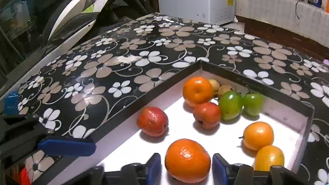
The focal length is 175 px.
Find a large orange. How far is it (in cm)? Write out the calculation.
Location: (188, 160)
Opposite edges: (165, 155), (210, 166)
Span in pixels = sqrt((210 - 165)^2 + (166 - 155)^2) = 46 px
Physical span: about 4.0 cm
Depth = focal length * physical span / span in pixels = 175 * 4.0 / 46 = 15.2 cm
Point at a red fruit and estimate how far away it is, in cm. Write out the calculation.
Location: (152, 121)
Opposite edges: (138, 116), (167, 126)
Span in pixels = sqrt((167 - 138)^2 + (126 - 116)^2) = 31 px
Physical span: about 3.5 cm
Depth = focal length * physical span / span in pixels = 175 * 3.5 / 31 = 19.8 cm
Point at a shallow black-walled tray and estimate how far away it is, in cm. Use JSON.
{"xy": [124, 151], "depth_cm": 18.9}
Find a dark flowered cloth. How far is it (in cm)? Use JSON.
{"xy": [117, 64], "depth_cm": 34.2}
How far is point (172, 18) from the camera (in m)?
0.570
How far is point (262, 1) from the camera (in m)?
1.267
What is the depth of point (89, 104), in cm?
25.5
